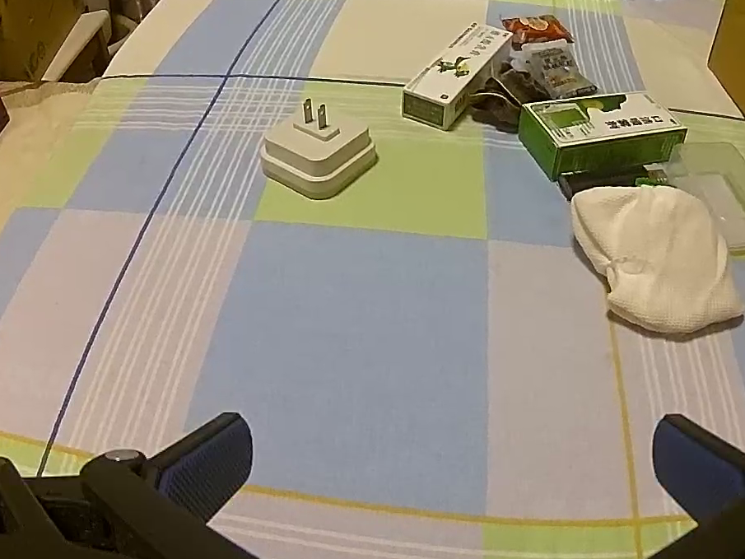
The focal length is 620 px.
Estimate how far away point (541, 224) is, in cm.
39.0
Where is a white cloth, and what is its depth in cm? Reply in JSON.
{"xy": [659, 250], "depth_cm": 32.9}
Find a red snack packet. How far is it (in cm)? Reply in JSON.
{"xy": [527, 27], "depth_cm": 53.6}
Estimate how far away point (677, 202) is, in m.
0.333
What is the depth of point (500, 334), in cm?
33.0
